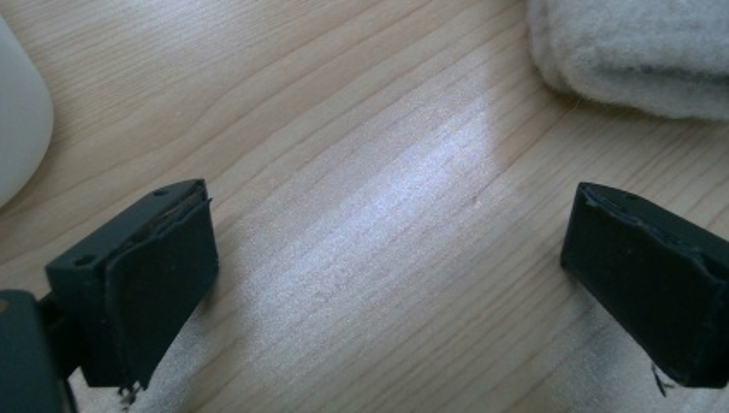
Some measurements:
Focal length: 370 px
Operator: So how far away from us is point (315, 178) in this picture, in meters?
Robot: 0.107m
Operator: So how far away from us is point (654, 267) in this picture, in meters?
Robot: 0.064m
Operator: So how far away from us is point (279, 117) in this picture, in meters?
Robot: 0.115m
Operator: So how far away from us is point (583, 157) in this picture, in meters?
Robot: 0.112m
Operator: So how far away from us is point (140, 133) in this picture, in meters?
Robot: 0.112m
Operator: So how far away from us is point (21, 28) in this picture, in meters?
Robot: 0.126m
